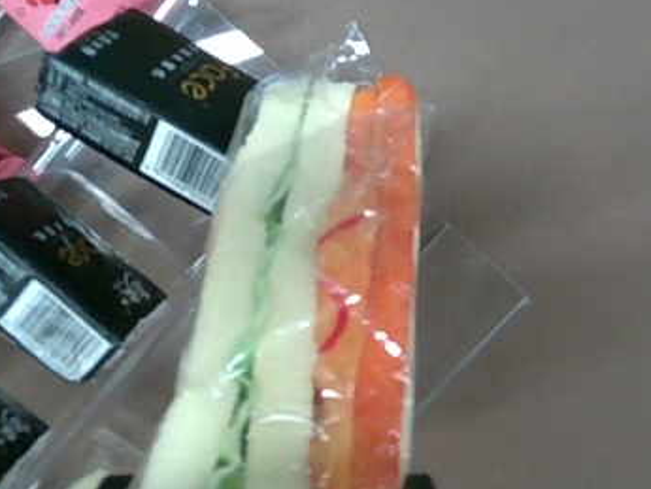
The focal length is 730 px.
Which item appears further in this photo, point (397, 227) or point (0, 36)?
point (0, 36)

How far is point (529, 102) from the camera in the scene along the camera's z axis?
1.155ft

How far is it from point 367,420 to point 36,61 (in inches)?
11.34

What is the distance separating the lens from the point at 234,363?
151 millimetres

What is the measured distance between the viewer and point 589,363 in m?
0.370

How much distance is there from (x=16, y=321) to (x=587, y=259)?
265 millimetres

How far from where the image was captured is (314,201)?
174 millimetres

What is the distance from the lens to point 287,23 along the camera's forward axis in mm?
351

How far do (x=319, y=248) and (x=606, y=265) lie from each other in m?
0.241

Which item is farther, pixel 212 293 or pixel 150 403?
pixel 150 403

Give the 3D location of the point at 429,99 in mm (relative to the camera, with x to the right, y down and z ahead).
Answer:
(50, -70, 354)

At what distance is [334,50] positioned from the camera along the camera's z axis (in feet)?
1.149

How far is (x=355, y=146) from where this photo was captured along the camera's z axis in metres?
0.185

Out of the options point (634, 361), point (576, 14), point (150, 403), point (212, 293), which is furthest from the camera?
point (634, 361)

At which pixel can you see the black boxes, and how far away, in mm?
(36,274), 226 mm

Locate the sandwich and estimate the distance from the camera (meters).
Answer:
(282, 365), 0.150 meters

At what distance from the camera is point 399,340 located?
15.6 centimetres

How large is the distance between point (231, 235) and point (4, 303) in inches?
3.95

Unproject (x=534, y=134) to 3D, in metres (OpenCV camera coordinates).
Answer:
(0.102, -0.053, 0.354)
